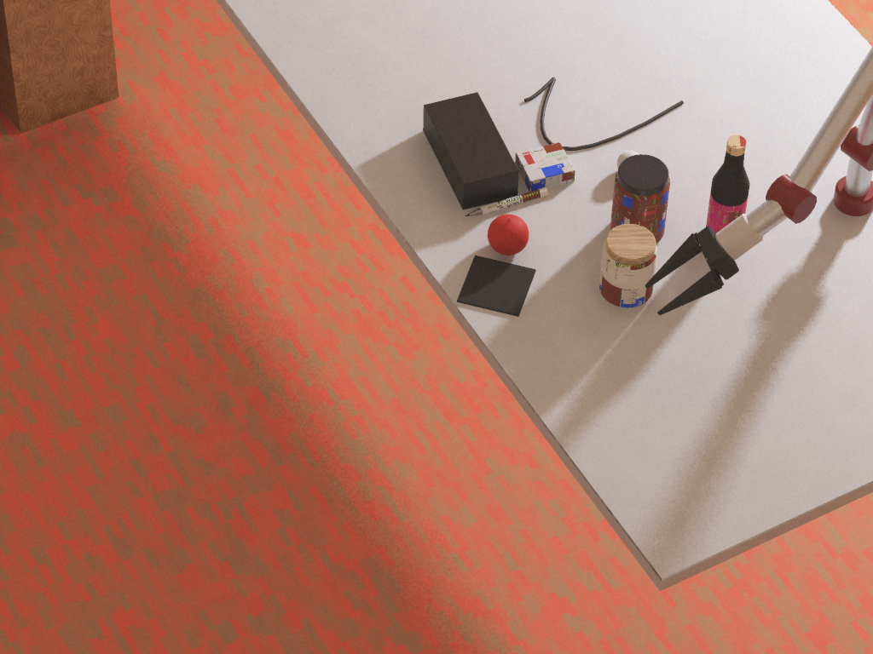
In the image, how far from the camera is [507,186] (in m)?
4.566

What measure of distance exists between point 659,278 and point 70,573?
140.4 centimetres

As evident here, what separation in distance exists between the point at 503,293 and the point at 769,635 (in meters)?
1.006

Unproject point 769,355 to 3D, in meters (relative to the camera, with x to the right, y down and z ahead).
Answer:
(0.522, 0.045, 4.380)

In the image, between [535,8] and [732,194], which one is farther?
[535,8]

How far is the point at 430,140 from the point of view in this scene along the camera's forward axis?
4.662 meters

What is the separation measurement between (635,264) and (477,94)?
0.484 m

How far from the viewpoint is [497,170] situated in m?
4.547

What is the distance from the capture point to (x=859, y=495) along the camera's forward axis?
166.42 inches

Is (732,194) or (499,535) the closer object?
(732,194)

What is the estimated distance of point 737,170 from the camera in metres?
4.390

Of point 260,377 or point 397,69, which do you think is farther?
point 260,377

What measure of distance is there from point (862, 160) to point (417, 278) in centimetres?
136.3

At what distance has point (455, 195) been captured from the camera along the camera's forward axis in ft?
15.062

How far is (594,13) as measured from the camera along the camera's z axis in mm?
4888

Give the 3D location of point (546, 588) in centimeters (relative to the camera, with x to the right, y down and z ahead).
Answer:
(20.1, 48.0, 513.1)

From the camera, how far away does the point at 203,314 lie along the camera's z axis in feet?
18.210
